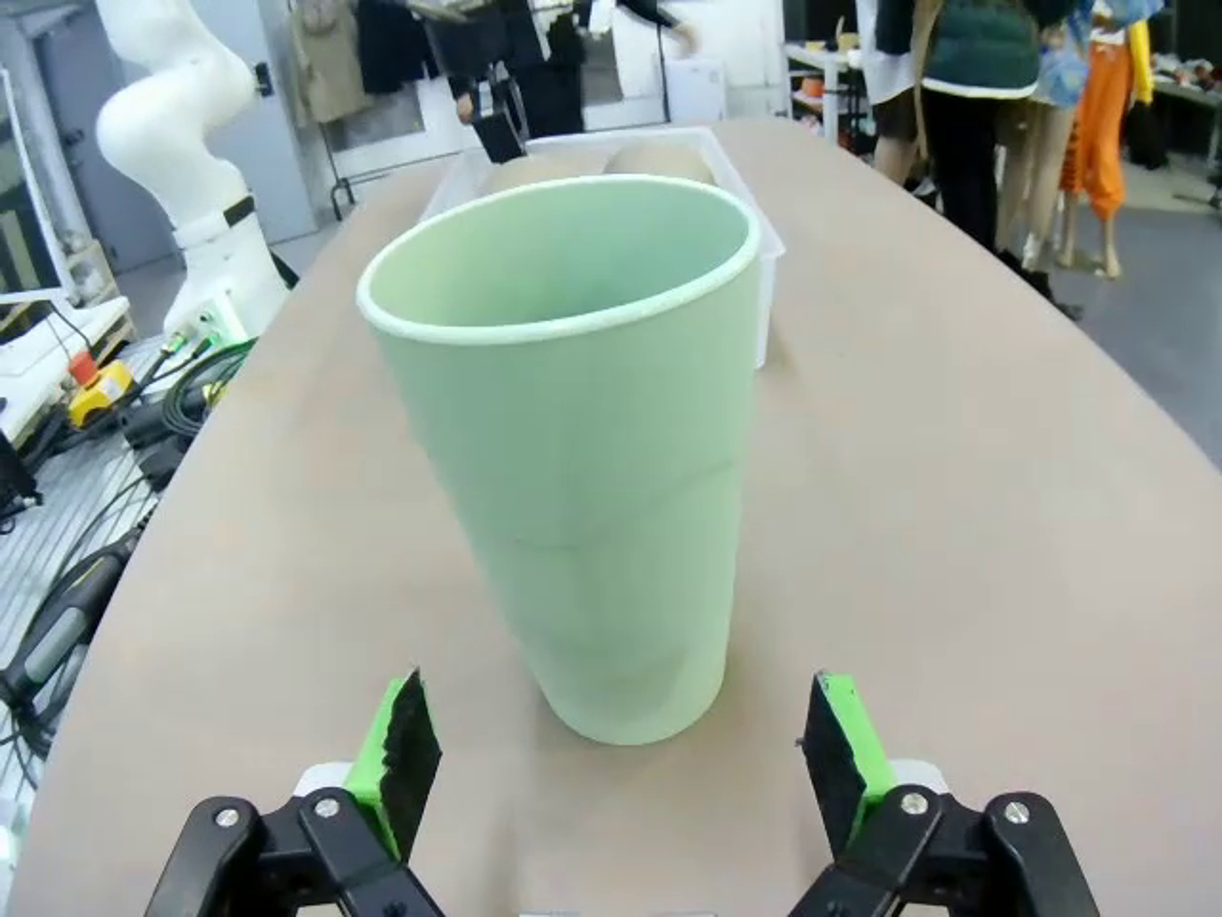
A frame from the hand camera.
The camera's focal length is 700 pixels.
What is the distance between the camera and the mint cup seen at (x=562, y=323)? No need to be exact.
around 11 cm

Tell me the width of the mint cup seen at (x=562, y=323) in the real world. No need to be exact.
around 7 cm

